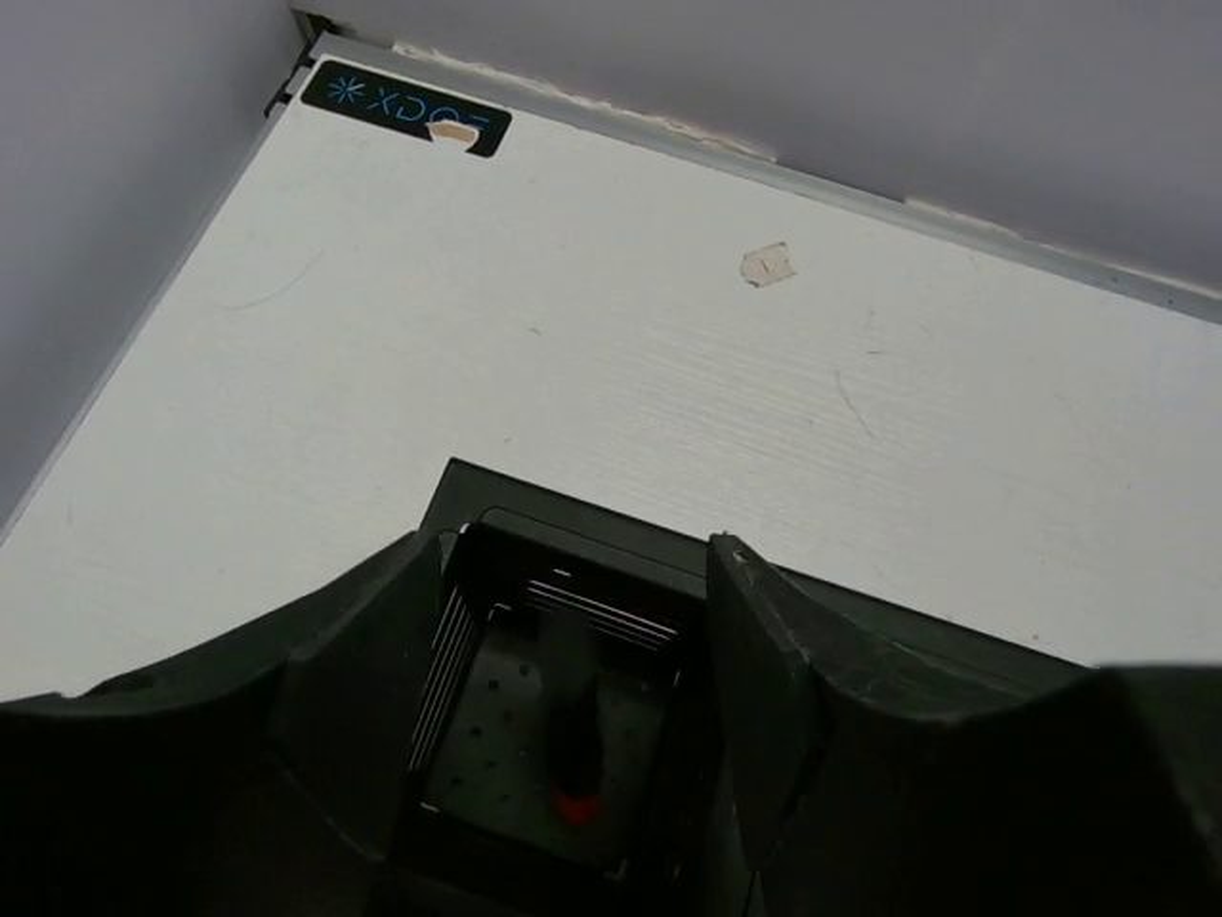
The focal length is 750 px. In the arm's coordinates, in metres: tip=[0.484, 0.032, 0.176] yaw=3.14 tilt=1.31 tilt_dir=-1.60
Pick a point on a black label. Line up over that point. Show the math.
Black label: at (358, 94)
Spot straight below the gripper: (546, 670)
Error right in the image ≈ -0.111 m
Error up in the image ≈ 0.304 m
Image right, in the arm's axes = (cos(yaw), sin(yaw)) = (cos(3.14), sin(3.14)) = (-1.000, 0.002)
Image up, in the arm's axes = (-sin(yaw), cos(yaw)) = (-0.002, -1.000)
Move = error right × image right + error up × image up = -0.111 × (-1.000, 0.002) + 0.304 × (-0.002, -1.000) = (0.110, -0.304) m
New position = tip + move = (0.484, 0.032) + (0.110, -0.304) = (0.594, -0.272) m
Distance to move = √(0.110² + (-0.304)²) = 0.323 m
Lined up already (within 0.02 m)? 0.323 ≥ 0.02, so no
